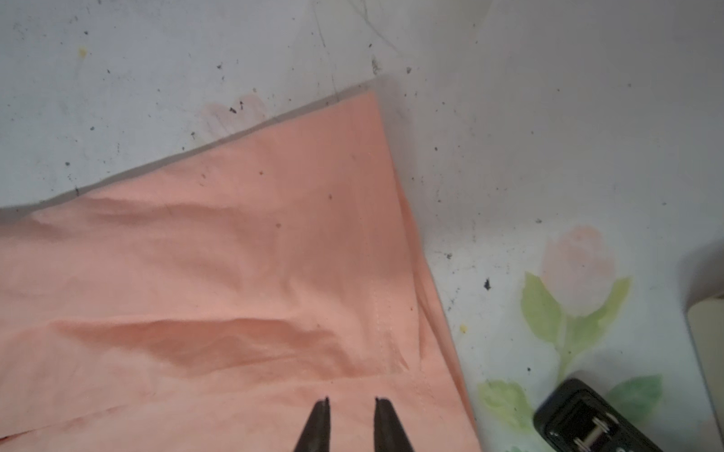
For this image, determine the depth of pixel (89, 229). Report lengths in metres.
The estimated depth of pixel (89, 229) from the camera is 0.156 m.
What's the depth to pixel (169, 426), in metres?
In camera coordinates, pixel (169, 426) has a depth of 0.166 m.
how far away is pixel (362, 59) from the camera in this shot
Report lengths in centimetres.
In this image, the depth of pixel (362, 59) is roughly 15.8 cm.
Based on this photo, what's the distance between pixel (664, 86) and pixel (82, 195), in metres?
The direct distance between pixel (664, 86) and pixel (82, 195) works out to 0.303 m.
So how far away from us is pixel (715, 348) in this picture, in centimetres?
Seen from the camera, pixel (715, 348) lies at a depth of 15.9 cm.
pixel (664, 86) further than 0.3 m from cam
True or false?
false
